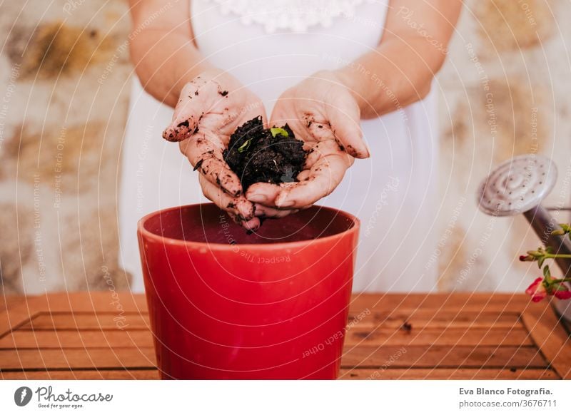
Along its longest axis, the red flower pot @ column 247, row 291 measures seventeen centimetres.
